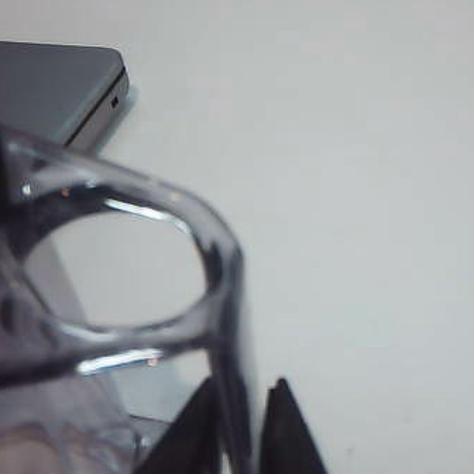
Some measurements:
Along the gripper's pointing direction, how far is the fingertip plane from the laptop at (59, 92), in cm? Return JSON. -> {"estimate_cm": 15.3}
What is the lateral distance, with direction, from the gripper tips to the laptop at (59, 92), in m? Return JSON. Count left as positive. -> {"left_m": 0.087}
